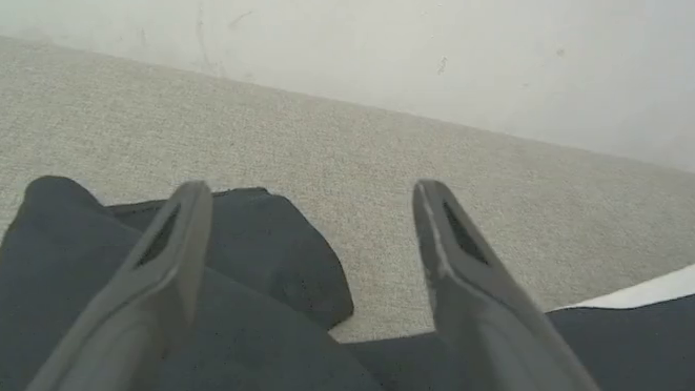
The estimated depth of the surface at (421,73) from the camera is 575 millimetres.
The camera depth at the surface at (5,70) is 328 millimetres.
Depth-wise, of the surface at (46,9) and the surface at (610,194), the nearer is the surface at (610,194).
The z-distance from the camera to the surface at (165,180) is 276 millimetres.
